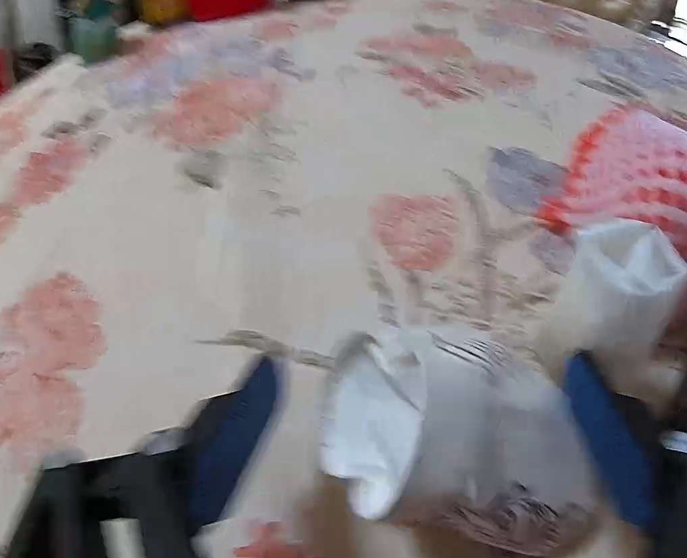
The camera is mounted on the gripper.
- What depth would a depth sensor at the camera report for the spot at (142,523)?
- Roughly 5 centimetres
- Measure how far the spot at (138,129) and the spot at (669,280) are from each other.
- Roughly 37 centimetres
- what depth is the spot at (669,280) at
- Roughly 8 centimetres
- Give me the range from the camera to the spot at (478,202).
- Roughly 21 centimetres
- Give the depth of the spot at (427,213) relative to the camera.
- Roughly 21 centimetres
- I want to know how far the spot at (385,161) is from the camera.
- Roughly 24 centimetres
